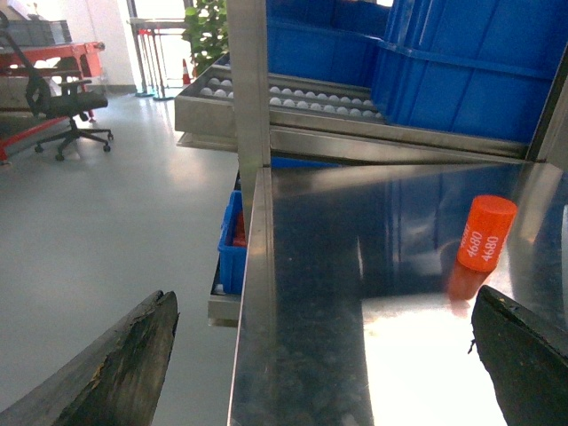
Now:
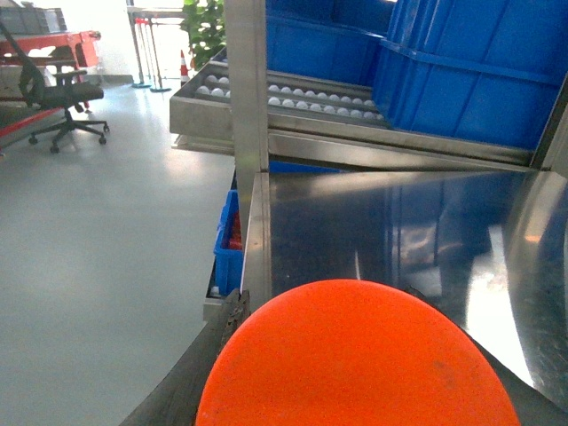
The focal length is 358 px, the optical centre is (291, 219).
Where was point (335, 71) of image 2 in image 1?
[334, 73]
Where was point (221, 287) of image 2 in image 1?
[225, 284]
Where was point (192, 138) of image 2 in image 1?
[196, 136]
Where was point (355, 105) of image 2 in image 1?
[354, 104]
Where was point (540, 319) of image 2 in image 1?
[533, 294]
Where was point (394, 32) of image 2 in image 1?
[390, 33]
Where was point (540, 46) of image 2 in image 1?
[531, 42]
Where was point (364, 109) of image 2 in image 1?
[363, 108]
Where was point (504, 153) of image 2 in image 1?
[500, 147]
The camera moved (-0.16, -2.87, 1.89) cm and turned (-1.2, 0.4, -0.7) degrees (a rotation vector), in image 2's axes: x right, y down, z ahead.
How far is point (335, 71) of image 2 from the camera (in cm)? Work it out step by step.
In image 1: (334, 73)
Lens distortion: small
With the camera's turn undone = (334, 73) rotated by (1.2, -0.4, 0.7) degrees = (334, 65)
Parallax in y = 65 - 71 = -6 px, too small to triangulate
Depth ≈ 117.3 cm
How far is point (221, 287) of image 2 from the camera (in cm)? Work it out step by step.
In image 1: (225, 284)
Lens distortion: small
With the camera's turn undone = (225, 284) rotated by (1.2, -0.4, 0.7) degrees = (222, 276)
Parallax in y = 276 - 287 = -11 px
Pixels from centre = 276 - 219 = 57 px
Depth = (focal length × move down - pixels from centre × move ahead) / parallax = (358 × (-2.87) - 57 × 1.89) / (-11) = (-1027.46 - 107.73) / (-11) = -1135.19 / (-11) = 103.2 cm
